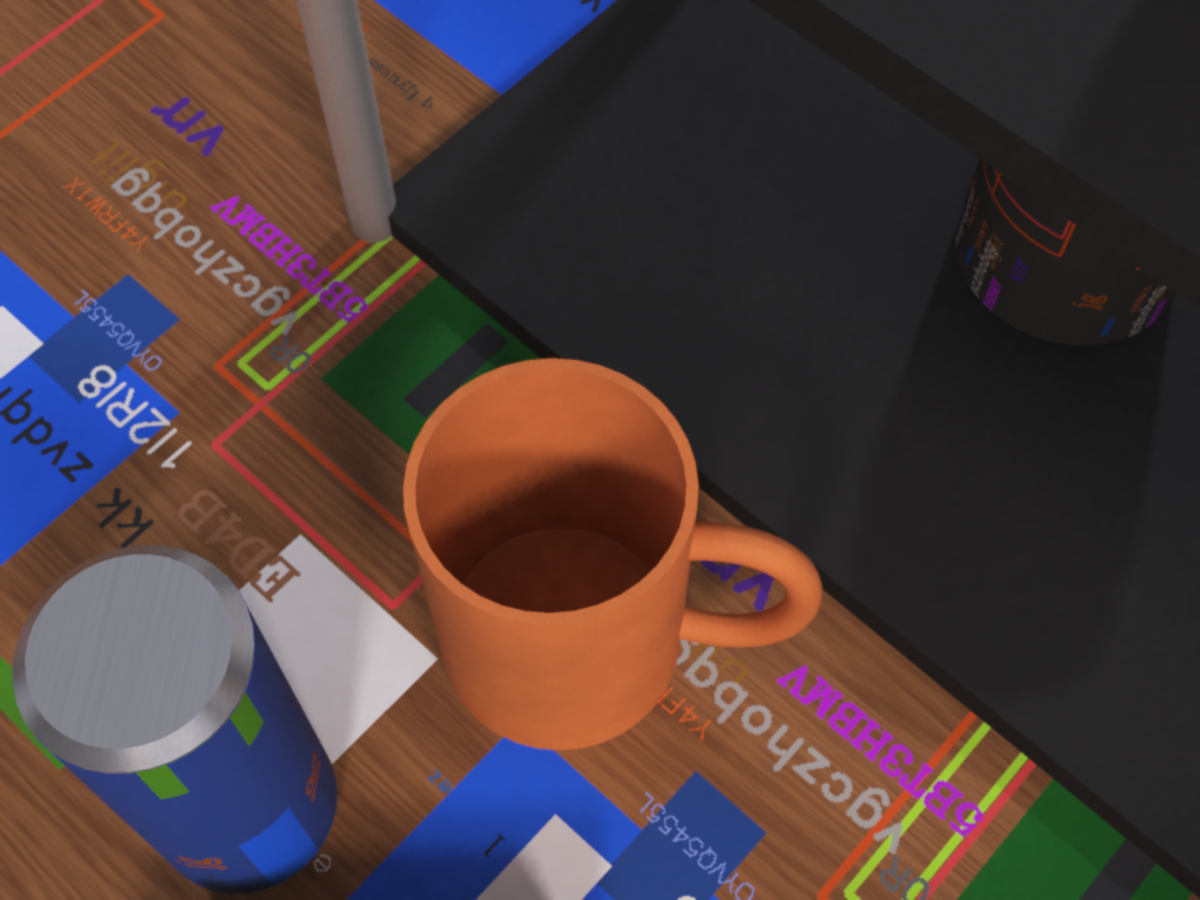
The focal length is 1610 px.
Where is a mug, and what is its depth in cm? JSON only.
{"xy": [573, 534], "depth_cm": 50.6}
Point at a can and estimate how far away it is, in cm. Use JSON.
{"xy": [177, 716], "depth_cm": 34.5}
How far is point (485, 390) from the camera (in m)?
0.417
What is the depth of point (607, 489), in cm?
47.4
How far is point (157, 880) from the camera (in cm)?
46.1
